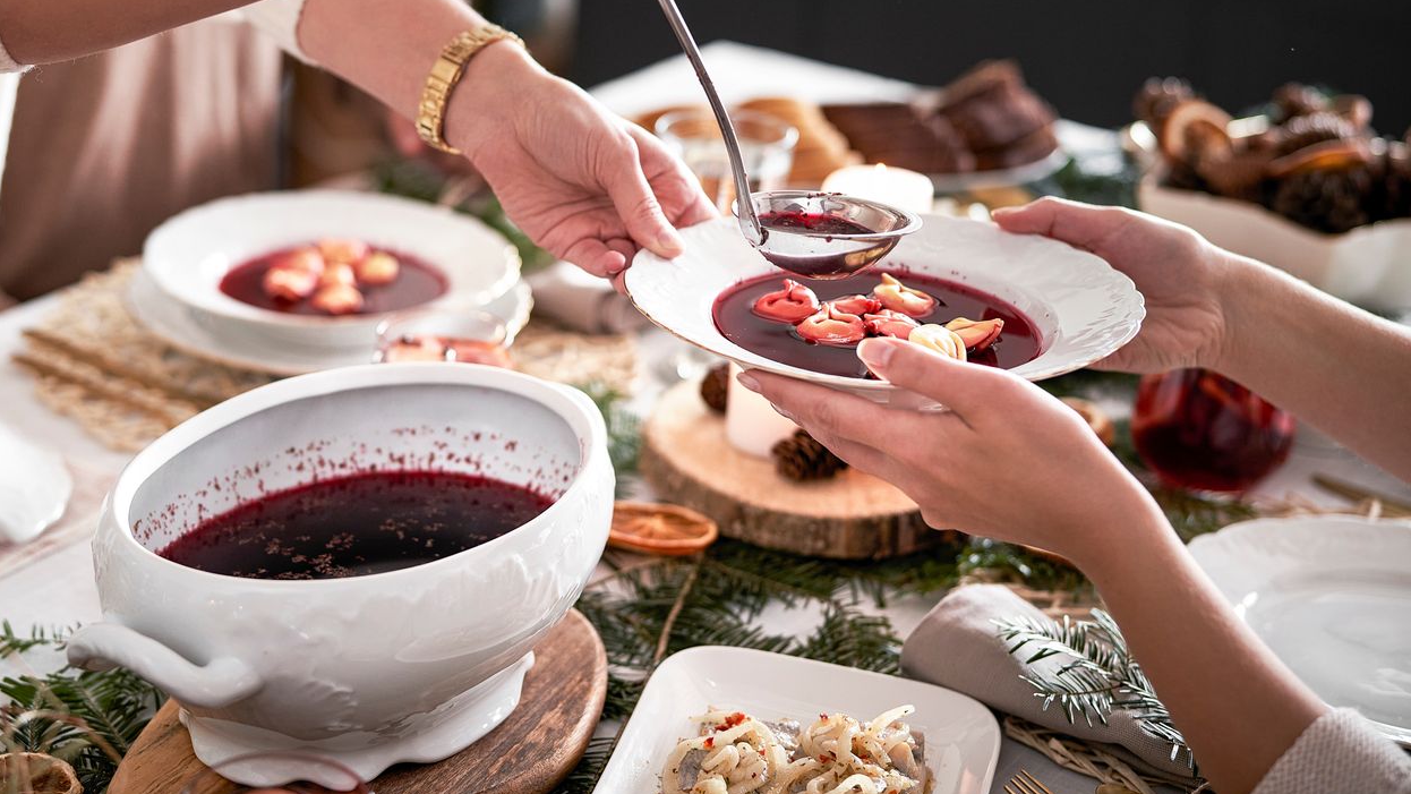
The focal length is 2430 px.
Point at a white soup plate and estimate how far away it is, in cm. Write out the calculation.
Location: (939, 253)
Edge pixels: (627, 285), (1140, 300)
Apparent size = √((1140 - 627)² + (300 - 285)²) = 513 px
Real size ≈ 25.9 cm
Distance from the camera = focal length · real size / apparent size = 2430 · 25.9 / 513 = 122.7 cm
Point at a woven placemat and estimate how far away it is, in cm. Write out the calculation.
Location: (185, 384)
Edge pixels: (19, 363), (636, 363)
Apparent size = 636 - 19 = 617 px
Real size ≈ 37.7 cm
Distance from the camera = focal length · real size / apparent size = 2430 · 37.7 / 617 = 148.5 cm
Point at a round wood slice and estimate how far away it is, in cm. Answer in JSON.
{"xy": [409, 786], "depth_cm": 108.1}
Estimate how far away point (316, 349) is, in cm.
146.1
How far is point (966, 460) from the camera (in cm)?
106.7
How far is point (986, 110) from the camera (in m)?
1.777
